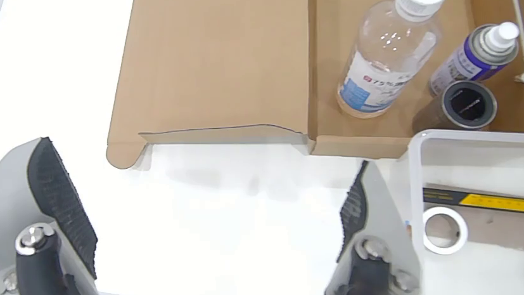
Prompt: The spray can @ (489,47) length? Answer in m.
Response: I'd guess 0.106 m.

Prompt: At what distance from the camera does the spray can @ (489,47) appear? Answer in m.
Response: Depth: 0.265 m.

